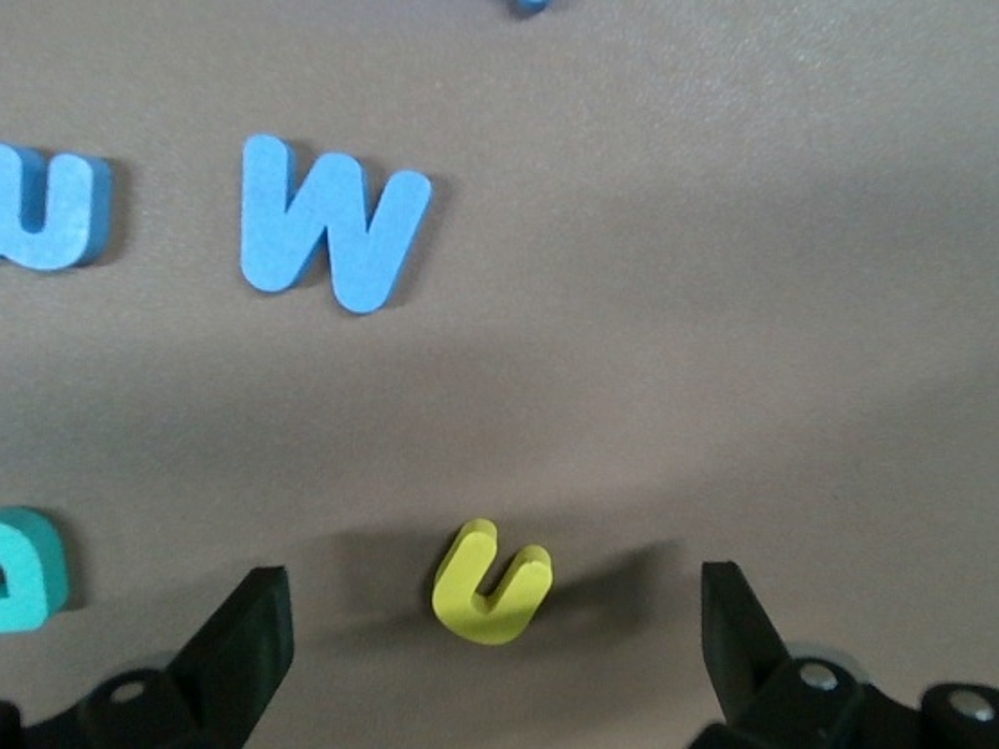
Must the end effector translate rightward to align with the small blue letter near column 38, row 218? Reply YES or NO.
NO
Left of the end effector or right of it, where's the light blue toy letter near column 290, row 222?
left
